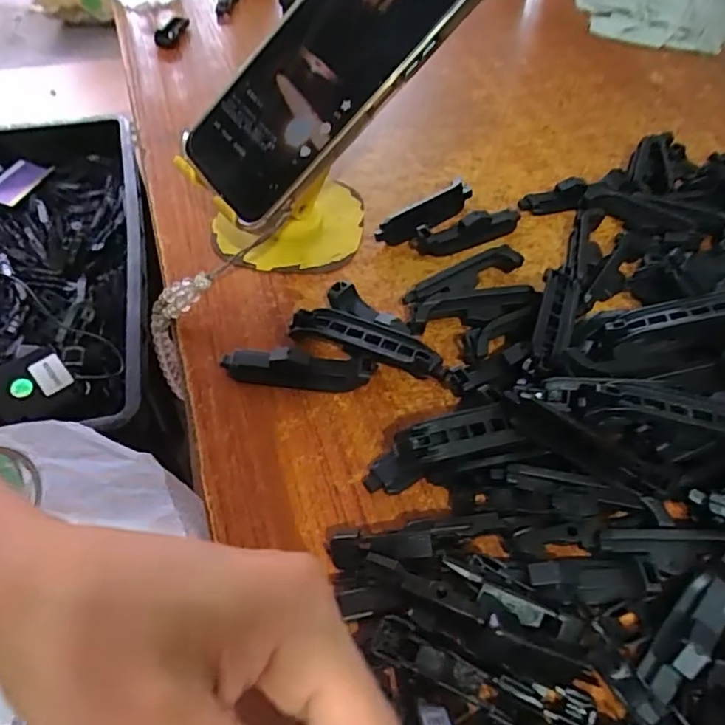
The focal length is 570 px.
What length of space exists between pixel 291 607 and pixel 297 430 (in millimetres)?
146

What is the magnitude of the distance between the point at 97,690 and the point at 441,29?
0.282 m

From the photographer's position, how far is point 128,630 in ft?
0.384

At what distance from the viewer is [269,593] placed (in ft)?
0.420

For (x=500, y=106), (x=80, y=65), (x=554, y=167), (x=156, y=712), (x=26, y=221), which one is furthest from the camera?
(x=80, y=65)

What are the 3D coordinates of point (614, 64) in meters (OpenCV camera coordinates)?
(0.230, -0.272, 0.518)

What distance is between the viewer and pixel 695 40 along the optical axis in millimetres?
542

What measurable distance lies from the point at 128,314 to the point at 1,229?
0.326 metres

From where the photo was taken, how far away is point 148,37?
500mm

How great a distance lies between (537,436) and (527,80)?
36.7 cm

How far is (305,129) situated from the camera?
28.0cm

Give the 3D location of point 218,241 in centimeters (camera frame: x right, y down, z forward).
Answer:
(-8.7, -7.3, 34.4)

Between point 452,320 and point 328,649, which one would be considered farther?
point 452,320

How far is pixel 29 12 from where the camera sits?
5.368 feet

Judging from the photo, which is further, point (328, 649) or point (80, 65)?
point (80, 65)

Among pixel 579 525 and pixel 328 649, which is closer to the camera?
pixel 328 649

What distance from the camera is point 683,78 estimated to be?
50.4 cm

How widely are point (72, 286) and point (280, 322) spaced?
58.2 cm

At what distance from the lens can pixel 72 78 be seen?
58.74 inches

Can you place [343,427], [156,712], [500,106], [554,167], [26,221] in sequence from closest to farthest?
[156,712] < [343,427] < [554,167] < [500,106] < [26,221]

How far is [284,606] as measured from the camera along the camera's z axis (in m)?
0.127

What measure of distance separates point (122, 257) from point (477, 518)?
0.703m

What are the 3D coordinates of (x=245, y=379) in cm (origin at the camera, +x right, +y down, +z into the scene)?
(-5.9, 0.8, 28.4)
